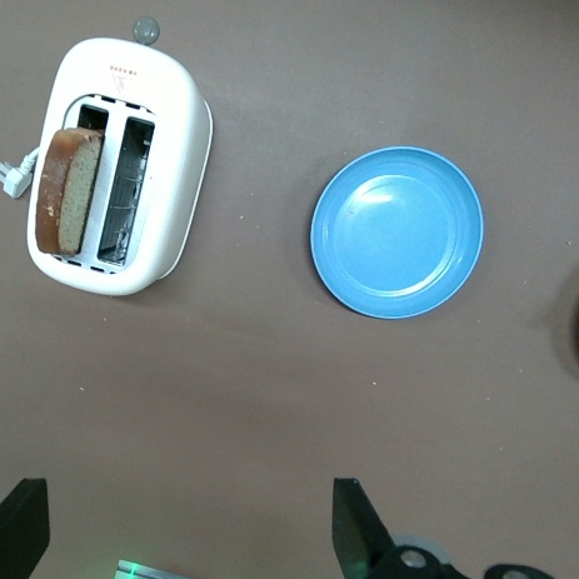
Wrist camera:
Would lifting the toaster straight up in the picture leave it on the right side of the image?
=> No
If the toaster were slid straight up to the top edge of the photo, would it still be in the left half?
=> Yes
